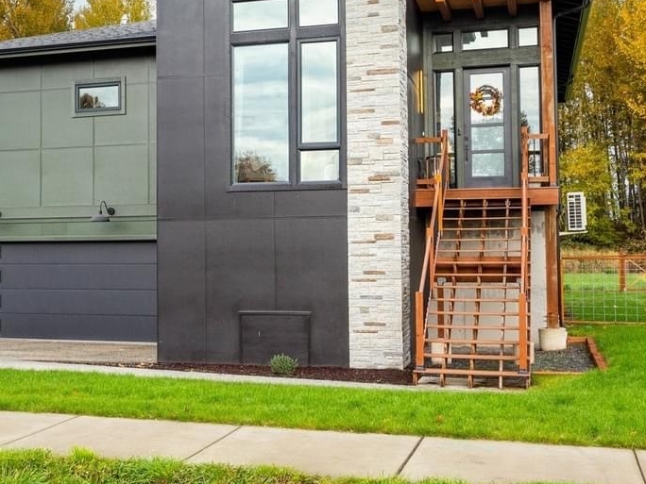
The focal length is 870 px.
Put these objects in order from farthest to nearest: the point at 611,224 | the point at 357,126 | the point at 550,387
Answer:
the point at 611,224 → the point at 357,126 → the point at 550,387

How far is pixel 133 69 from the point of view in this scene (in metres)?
14.7

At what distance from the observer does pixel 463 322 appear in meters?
11.5

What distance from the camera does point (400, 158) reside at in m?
10.9

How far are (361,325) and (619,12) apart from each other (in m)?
25.3

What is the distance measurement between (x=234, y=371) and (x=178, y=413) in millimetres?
3770

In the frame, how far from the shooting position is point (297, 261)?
36.2 ft

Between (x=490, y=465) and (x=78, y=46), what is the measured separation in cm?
1147

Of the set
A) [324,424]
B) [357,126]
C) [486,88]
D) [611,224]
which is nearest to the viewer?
[324,424]

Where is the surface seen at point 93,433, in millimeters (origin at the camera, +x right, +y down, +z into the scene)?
(-1658, 1390, 6223)

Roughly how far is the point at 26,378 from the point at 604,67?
3007 cm

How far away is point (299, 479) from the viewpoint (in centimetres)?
506

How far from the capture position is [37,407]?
712cm

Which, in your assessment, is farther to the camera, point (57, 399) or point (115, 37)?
point (115, 37)

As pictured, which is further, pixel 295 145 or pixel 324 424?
pixel 295 145

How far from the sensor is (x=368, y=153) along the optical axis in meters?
10.9

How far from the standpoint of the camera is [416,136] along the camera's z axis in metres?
12.4

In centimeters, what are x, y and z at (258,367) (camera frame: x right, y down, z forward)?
(-82, 156, 1090)

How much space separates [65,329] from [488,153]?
7.88m

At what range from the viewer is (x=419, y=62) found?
12992mm

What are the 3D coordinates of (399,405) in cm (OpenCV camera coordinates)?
(62, 134, 732)

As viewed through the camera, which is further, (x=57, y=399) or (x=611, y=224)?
(x=611, y=224)

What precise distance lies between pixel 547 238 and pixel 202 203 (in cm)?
497
